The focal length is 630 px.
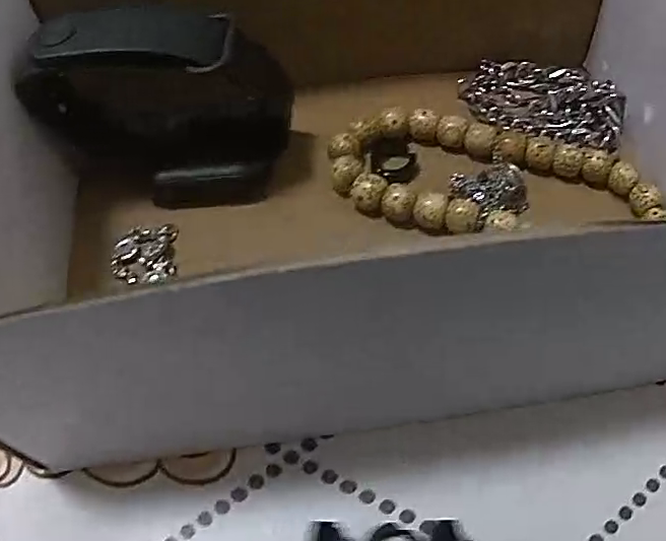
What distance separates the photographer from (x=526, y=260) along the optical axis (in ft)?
0.27

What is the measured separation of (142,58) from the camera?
0.454ft

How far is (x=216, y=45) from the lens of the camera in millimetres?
144

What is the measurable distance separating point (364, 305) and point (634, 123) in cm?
12.8

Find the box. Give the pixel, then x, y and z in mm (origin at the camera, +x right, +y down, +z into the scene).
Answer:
[334, 348], at (0, 12, 99)

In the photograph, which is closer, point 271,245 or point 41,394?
point 41,394

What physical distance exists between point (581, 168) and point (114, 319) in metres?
0.14

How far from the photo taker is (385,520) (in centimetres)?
12.5

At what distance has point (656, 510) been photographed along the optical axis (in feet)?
0.39

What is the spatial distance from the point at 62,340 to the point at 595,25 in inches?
7.13

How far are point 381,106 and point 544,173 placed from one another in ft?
0.18

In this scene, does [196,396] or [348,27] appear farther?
[348,27]

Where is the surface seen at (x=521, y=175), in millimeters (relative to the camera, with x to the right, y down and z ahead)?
(53, -28, 172)

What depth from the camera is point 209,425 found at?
12.2 cm

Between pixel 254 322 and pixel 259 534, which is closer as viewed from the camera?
pixel 254 322

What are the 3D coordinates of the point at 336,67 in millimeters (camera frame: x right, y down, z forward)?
(0, -64, 190)

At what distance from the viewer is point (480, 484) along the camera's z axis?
0.13 metres

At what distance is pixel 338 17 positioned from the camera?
0.17 meters
